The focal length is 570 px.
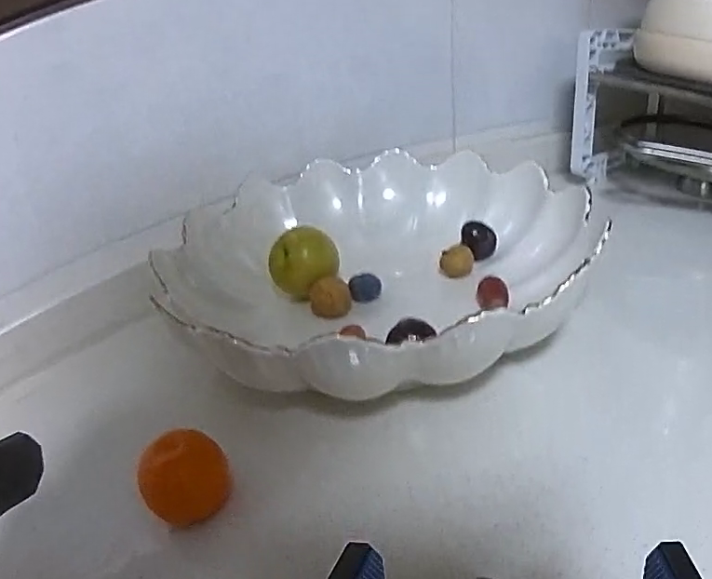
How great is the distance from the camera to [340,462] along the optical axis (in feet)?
0.889

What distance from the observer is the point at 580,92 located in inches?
20.10

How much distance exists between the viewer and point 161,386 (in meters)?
0.354

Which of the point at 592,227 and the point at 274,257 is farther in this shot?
the point at 274,257

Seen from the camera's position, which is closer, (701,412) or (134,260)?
(701,412)

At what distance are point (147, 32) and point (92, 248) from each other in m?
0.163

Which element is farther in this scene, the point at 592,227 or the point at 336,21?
the point at 336,21

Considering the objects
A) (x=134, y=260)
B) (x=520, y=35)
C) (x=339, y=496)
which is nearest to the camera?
(x=339, y=496)

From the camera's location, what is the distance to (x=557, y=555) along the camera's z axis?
201 millimetres

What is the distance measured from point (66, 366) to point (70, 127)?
0.568 feet

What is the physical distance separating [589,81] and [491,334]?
37.6 centimetres

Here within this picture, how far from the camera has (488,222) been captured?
1.385ft

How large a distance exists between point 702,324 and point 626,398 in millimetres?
103

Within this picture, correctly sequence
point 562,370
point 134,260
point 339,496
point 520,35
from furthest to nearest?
point 520,35 → point 134,260 → point 562,370 → point 339,496

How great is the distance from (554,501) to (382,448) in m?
0.089

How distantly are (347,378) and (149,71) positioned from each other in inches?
11.40

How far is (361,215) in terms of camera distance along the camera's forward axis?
46.1 centimetres

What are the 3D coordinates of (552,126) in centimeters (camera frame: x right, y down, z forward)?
(20.7, -18.9, 59.8)

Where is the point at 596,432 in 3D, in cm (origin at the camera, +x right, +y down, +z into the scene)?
(11.7, 6.9, 25.7)

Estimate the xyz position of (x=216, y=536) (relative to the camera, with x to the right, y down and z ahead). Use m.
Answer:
(-0.069, 0.107, 0.242)

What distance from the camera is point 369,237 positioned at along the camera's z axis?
454 mm

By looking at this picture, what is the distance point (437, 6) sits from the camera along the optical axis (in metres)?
0.478

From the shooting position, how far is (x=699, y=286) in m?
0.368
